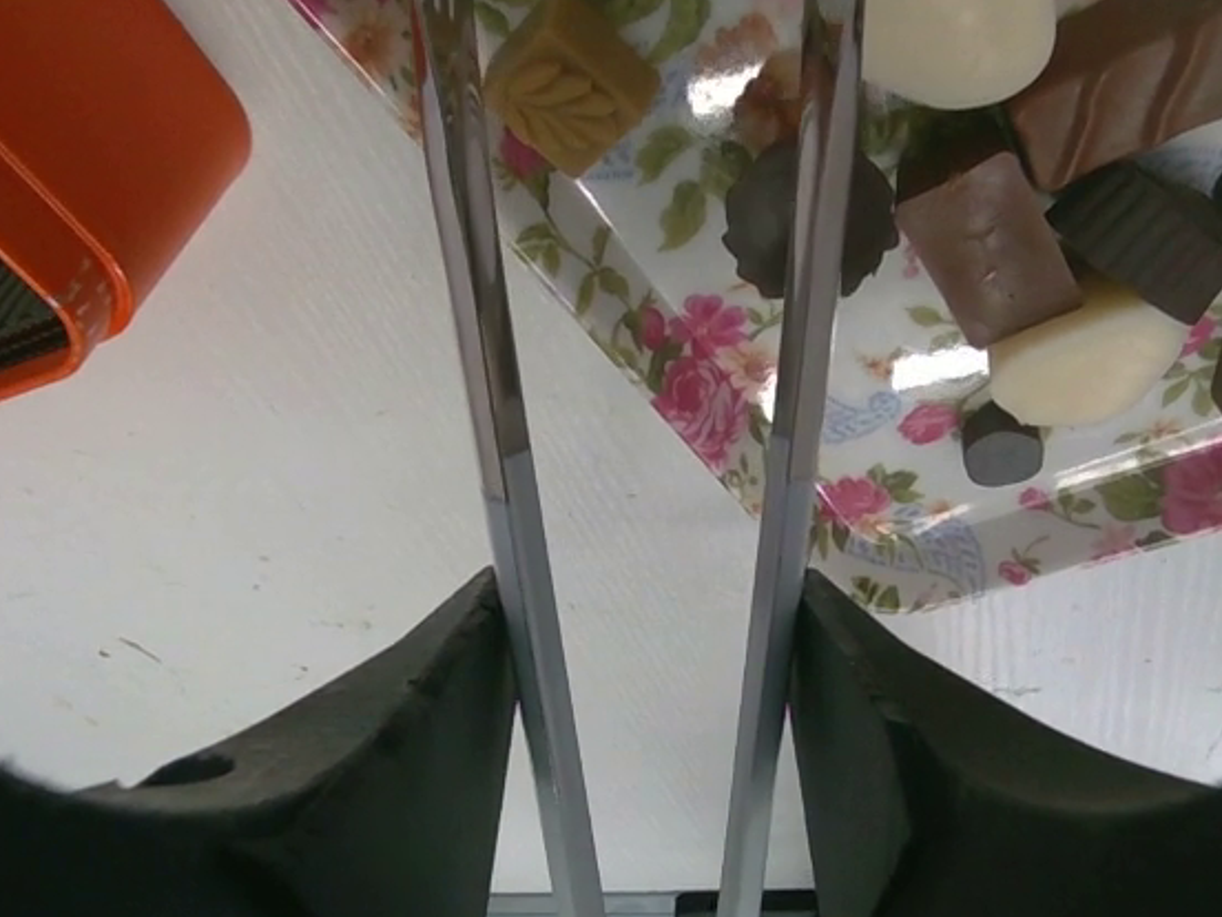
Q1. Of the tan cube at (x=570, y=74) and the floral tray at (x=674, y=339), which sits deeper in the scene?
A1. the floral tray

